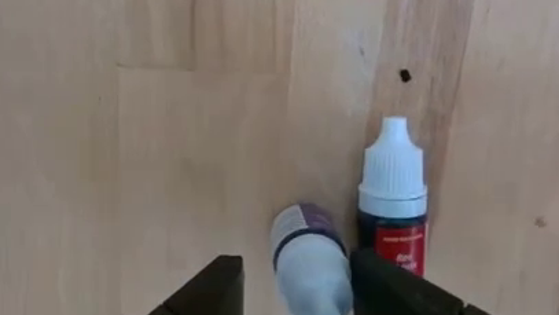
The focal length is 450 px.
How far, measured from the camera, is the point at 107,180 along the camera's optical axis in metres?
0.120

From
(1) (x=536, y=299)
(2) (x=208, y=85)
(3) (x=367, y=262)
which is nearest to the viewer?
(3) (x=367, y=262)

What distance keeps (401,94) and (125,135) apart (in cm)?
7.5

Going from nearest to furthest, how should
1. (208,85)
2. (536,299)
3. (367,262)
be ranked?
(367,262), (208,85), (536,299)

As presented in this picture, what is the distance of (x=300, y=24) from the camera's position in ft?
0.381

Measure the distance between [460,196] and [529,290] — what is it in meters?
0.040

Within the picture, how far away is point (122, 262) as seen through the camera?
0.413ft

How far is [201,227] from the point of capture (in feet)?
0.411

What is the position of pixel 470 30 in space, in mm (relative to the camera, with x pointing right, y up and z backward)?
(49, 32, -119)

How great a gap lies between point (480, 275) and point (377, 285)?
2.55 inches

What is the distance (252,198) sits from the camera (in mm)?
125

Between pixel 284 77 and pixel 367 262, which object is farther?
pixel 284 77

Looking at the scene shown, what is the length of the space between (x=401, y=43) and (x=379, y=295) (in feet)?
0.218

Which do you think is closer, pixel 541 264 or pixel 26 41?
pixel 26 41

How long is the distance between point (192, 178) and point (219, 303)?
5.6 centimetres

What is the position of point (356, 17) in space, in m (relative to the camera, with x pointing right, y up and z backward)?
(0.019, 0.035, -0.117)

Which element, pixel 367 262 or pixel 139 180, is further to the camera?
pixel 139 180

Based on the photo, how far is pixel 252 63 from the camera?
117 millimetres

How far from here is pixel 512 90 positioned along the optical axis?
0.406 ft

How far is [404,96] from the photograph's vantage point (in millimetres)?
122

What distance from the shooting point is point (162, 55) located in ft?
0.377

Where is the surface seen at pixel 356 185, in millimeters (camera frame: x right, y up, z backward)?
(22, -8, -126)
